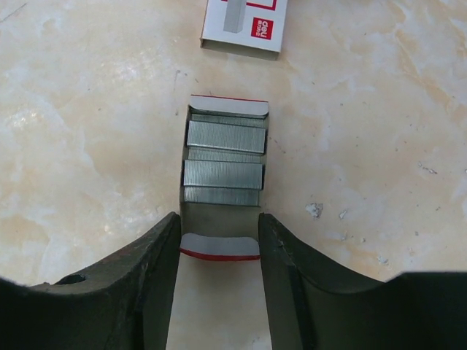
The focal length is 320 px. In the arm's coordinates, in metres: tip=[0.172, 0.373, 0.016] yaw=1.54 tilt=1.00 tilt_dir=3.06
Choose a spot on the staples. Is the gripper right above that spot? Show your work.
Staples: at (224, 164)
Where the gripper would land: (220, 220)
Error right in the image ≈ 0.001 m
Error up in the image ≈ 0.026 m
Image right, in the arm's axes = (cos(yaw), sin(yaw)) = (cos(1.54), sin(1.54)) = (0.031, 1.000)
Image up, in the arm's axes = (-sin(yaw), cos(yaw)) = (-1.000, 0.031)
Move = error right · image right + error up · image up = 0.001 · (0.031, 1.000) + 0.026 · (-1.000, 0.031) = (-0.026, 0.002) m
Target = tip + move = (0.172, 0.373) + (-0.026, 0.002) = (0.146, 0.375) m
Distance to move = √((-0.026)² + 0.002²) = 0.026 m
Lined up (within 0.02 m)? 0.026 ≥ 0.02, so no
